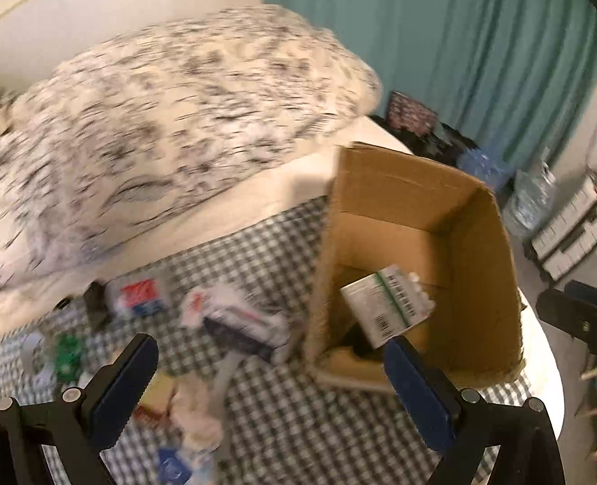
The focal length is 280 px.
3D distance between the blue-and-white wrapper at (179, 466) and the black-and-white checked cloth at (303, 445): 160 mm
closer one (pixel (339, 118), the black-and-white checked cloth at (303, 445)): The black-and-white checked cloth at (303, 445)
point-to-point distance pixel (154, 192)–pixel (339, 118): 423 mm
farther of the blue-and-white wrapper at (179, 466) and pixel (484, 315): Pixel (484, 315)
